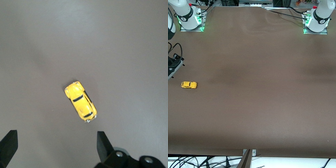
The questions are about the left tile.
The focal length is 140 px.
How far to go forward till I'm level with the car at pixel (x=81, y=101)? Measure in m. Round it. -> About 0.16 m
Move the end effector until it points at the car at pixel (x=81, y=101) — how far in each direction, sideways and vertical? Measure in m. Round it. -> Right by 0.05 m; up by 0.00 m
